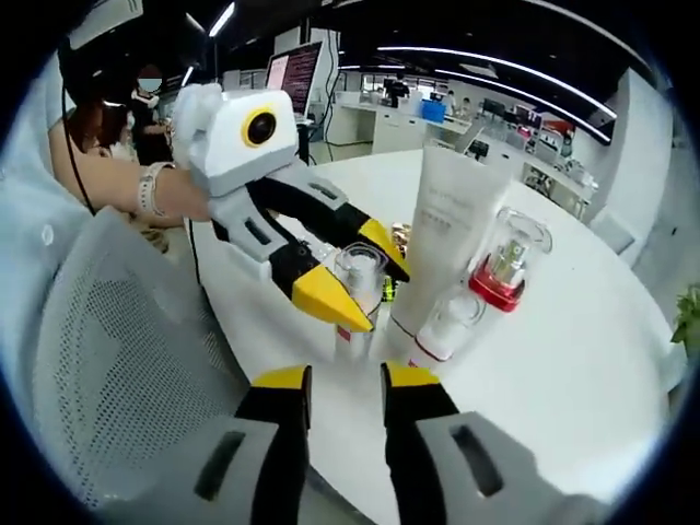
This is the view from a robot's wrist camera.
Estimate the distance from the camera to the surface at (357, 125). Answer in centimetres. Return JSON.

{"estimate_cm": 329.3}

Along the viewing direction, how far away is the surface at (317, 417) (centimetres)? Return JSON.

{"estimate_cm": 16.7}

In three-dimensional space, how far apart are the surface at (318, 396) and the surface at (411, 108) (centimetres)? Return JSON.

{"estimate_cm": 310.2}

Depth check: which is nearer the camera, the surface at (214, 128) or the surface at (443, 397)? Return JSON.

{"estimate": "surface at (443, 397)"}

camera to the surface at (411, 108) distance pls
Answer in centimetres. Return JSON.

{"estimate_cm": 235.2}

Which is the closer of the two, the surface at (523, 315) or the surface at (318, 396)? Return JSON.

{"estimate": "surface at (318, 396)"}

